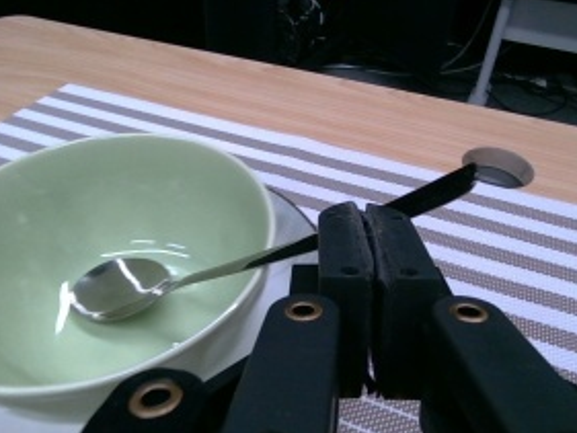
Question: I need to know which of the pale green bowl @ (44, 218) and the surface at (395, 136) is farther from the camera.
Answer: The surface at (395, 136).

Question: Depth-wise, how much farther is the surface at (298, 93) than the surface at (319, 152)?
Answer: About 7.0 centimetres.

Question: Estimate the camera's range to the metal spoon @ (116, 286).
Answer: About 19.6 centimetres.

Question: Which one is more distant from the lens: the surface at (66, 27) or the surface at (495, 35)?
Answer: The surface at (495, 35).

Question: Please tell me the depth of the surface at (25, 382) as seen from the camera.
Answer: About 16.3 centimetres.

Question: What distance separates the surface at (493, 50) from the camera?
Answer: About 152.6 centimetres.

